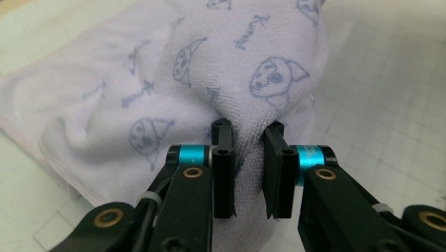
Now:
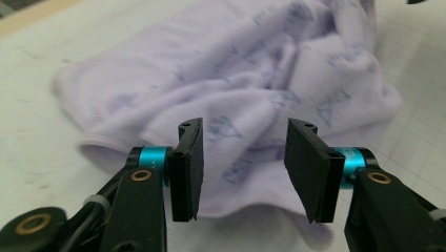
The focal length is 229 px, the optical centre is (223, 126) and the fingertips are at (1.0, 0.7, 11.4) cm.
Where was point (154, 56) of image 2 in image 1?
[93, 59]
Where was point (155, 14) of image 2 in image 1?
[94, 17]
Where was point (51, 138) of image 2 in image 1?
out of view
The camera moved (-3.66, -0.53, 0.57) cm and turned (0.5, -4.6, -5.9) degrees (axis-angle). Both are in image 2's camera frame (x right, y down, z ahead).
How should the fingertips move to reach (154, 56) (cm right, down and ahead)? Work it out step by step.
Same point in image 1: (93, 59)
Lens distortion: small
Corrected for the turn = (93, 59) rotated by (-0.5, 4.6, 5.9) degrees = (124, 52)
Parallax in x = 124 - 154 = -30 px
Pixels from centre = 124 - 223 = -99 px
Depth = (focal length * move right - pixels from centre * move ahead) / parallax = (229 * (-3.66) - (-99) * 0.57) / (-30) = (-838.14 - (-56.43)) / (-30) = -781.71 / (-30) = 26.1 cm
Right of the camera = (x - centre x) * depth / focal length = (154 - 223) * 26.1 / 229 = -7.9 cm
Down from the camera = (y - centre y) * depth / focal length = (56 - 126) * 26.1 / 229 = -8.0 cm
Offset = (right, down, depth) - fingertips = (-7.9, -8.0, 26.1) - (1.0, 0.7, 11.4) = (-8.9, -8.7, 14.7) cm
Between the fingers? no
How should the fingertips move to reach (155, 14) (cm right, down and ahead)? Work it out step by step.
Same point in image 1: (94, 17)
Lens distortion: small
Corrected for the turn = (94, 17) rotated by (-0.5, 4.6, 5.9) degrees = (129, 12)
Parallax in x = 129 - 155 = -26 px
Pixels from centre = 129 - 223 = -94 px
Depth = (focal length * move right - pixels from centre * move ahead) / parallax = (229 * (-3.66) - (-94) * 0.57) / (-26) = (-838.14 - (-53.58)) / (-26) = -784.56 / (-26) = 30.2 cm
Right of the camera = (x - centre x) * depth / focal length = (155 - 223) * 30.2 / 229 = -9.0 cm
Down from the camera = (y - centre y) * depth / focal length = (14 - 126) * 30.2 / 229 = -14.8 cm
Offset = (right, down, depth) - fingertips = (-9.0, -14.8, 30.2) - (1.0, 0.7, 11.4) = (-10.0, -15.5, 18.8) cm
Between the fingers? no
